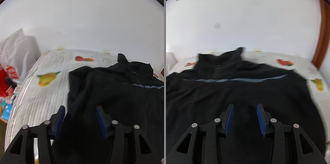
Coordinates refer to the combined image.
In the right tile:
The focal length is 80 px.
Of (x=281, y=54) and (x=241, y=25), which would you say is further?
(x=281, y=54)

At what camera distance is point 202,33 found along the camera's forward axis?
0.29m

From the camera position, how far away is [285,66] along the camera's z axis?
0.28m

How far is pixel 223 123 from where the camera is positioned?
0.07 meters

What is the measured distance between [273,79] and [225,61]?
170mm

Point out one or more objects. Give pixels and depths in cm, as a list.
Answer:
- jacket [231, 96]: 17.0 cm

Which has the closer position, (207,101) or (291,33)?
(207,101)

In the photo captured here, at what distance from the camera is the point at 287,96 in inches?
6.53

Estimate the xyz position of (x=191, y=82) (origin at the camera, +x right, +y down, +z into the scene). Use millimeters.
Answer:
(-176, -1, 199)

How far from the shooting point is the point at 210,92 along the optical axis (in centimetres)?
17.6

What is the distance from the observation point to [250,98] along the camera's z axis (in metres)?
0.17

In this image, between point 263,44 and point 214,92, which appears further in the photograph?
point 263,44

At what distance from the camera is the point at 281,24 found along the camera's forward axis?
243mm

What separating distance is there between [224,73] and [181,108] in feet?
0.51

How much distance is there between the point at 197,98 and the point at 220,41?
0.29 m

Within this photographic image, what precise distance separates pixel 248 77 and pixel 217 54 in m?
0.24

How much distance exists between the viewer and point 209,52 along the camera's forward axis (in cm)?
37.1

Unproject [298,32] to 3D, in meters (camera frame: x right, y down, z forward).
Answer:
(0.233, -0.230, 0.247)
